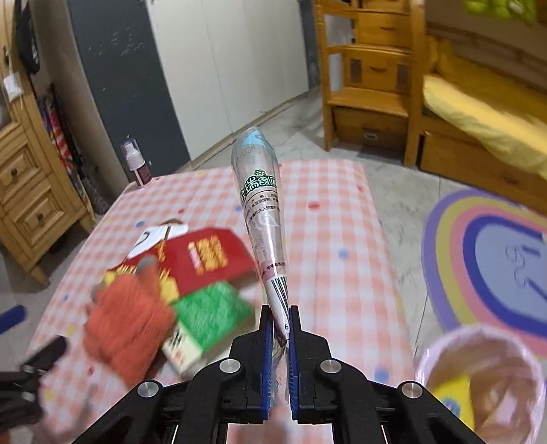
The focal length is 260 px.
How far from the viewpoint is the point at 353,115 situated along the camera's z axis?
1252mm

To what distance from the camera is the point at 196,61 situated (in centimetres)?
117.8

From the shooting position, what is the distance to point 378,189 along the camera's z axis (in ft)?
3.459

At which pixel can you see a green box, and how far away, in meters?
[207,315], 0.204 meters

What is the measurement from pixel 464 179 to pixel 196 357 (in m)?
1.304

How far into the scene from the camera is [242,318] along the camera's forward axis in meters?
0.199

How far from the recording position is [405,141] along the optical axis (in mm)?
1110

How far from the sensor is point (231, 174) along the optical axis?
0.435 metres

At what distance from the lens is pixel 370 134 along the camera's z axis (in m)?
1.290

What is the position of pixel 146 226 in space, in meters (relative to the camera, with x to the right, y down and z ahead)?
(-0.191, 0.003, 0.363)

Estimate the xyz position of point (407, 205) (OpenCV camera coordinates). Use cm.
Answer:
(53.2, -7.8, 95.3)

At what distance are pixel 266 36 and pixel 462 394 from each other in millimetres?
2107

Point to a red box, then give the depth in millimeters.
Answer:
(207, 259), 251 millimeters

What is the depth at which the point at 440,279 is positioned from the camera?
67.5 centimetres

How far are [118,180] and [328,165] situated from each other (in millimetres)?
1107

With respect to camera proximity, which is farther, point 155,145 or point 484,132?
point 155,145

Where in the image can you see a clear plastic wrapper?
(260, 199)

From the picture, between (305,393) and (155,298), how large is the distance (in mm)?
169

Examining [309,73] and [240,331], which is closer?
[240,331]

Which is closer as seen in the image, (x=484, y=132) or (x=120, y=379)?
(x=120, y=379)

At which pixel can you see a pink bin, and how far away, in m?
(484,382), 0.298 m

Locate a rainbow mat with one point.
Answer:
(522,255)
